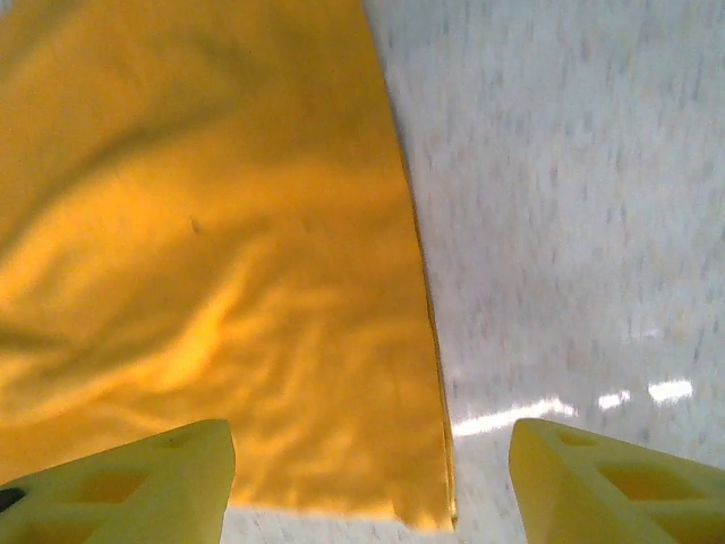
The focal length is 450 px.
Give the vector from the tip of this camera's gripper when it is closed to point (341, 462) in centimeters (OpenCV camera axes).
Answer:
(-1.3, 6.0, 13.1)

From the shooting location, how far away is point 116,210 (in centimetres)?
22.1

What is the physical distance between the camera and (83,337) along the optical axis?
247 mm

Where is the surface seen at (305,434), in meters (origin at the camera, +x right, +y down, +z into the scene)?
(-0.030, 0.081, 0.226)

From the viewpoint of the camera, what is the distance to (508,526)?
8.25 inches

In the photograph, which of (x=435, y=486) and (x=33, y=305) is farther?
(x=33, y=305)

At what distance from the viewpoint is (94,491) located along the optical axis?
0.232ft

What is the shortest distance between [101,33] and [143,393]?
181 millimetres

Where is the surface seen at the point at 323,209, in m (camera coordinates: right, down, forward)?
(-0.018, -0.030, 0.195)

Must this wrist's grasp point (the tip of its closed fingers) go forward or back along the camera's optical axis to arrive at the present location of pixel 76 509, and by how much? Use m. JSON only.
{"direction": "back", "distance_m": 0.035}

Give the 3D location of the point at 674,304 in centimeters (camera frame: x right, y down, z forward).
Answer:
(12.0, 1.1, 17.0)

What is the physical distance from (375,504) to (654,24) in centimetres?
23.5

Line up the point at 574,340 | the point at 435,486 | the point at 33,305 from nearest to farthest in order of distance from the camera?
the point at 574,340, the point at 435,486, the point at 33,305

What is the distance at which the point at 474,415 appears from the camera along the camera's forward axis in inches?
7.93

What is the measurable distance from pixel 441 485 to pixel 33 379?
24.7 cm

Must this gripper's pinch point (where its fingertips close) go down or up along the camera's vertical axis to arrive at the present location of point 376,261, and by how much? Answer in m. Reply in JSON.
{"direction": "up", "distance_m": 0.041}

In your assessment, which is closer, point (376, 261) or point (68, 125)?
point (376, 261)

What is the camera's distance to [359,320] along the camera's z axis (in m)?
0.202

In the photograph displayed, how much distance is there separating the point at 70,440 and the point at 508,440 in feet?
0.845

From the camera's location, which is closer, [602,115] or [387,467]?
[602,115]

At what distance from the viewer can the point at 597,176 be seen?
166 millimetres

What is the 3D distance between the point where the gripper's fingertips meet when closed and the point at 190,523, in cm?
3.7

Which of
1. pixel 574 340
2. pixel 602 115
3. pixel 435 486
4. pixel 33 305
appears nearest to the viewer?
pixel 602 115

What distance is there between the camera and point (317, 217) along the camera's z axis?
19.6cm

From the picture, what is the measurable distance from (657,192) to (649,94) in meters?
0.035

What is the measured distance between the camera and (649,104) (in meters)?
0.157

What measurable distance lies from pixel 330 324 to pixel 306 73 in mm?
109
